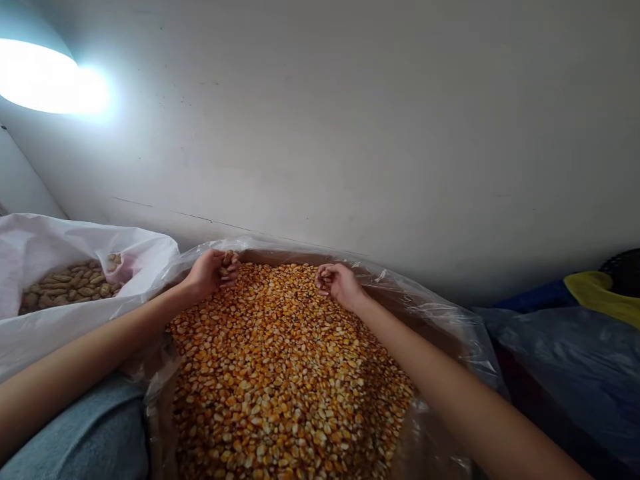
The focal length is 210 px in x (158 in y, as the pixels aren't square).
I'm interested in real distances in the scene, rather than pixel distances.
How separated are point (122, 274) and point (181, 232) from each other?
19.9cm

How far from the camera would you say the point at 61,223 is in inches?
11.80

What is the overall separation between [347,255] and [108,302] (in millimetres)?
413

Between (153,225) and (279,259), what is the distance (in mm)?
345

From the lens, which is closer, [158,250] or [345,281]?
[345,281]

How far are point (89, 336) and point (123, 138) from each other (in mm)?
414

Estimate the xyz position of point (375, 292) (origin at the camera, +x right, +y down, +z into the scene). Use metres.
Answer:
(0.105, 0.144, 0.477)

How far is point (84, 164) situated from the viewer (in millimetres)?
327

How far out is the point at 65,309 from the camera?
17.8 cm

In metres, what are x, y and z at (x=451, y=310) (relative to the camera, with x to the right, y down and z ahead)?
(0.208, 0.156, 0.425)

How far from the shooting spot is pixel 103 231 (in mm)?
353

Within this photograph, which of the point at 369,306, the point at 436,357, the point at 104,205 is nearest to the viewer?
the point at 436,357

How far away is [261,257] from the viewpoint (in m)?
0.403

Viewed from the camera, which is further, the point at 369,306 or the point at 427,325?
the point at 427,325

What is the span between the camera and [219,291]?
337 mm

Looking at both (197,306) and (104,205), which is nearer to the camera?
(197,306)

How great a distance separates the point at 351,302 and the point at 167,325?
0.287 m

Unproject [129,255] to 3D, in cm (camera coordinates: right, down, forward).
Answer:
(-44.1, 4.9, 39.8)

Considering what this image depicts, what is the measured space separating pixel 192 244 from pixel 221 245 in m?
0.178

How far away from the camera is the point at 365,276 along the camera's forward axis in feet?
1.480

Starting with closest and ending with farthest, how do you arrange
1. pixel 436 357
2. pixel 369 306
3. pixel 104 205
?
1. pixel 436 357
2. pixel 369 306
3. pixel 104 205

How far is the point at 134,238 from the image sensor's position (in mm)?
406

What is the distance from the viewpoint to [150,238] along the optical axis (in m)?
0.414
